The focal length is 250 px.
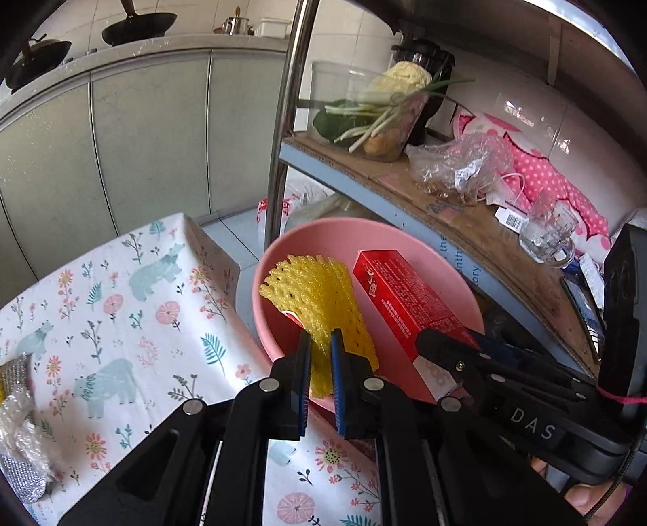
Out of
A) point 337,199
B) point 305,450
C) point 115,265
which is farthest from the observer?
point 337,199

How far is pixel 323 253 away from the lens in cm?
28.8

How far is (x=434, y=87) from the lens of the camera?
302mm

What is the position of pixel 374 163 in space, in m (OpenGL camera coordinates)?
(0.088, 0.186, -0.380)

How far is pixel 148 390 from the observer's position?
0.13 metres

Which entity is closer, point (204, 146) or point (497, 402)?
point (497, 402)

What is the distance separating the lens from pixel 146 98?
0.46 meters

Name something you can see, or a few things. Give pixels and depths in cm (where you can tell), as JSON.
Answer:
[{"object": "yellow foam net", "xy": [320, 297]}, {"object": "table", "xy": [121, 308], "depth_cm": 16.2}, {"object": "pink bin", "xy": [411, 242], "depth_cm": 28.7}]

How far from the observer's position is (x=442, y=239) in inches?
11.71

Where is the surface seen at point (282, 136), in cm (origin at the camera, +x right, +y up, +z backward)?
(-7.4, 26.9, -42.7)

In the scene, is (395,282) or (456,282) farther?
(456,282)

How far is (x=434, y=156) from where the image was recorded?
29.3 centimetres

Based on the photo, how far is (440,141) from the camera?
533 mm

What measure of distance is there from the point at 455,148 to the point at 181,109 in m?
0.78

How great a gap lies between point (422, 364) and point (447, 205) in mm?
259

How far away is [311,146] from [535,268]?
0.41m

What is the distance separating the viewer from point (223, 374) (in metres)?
0.15

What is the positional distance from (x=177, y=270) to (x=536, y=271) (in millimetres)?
430
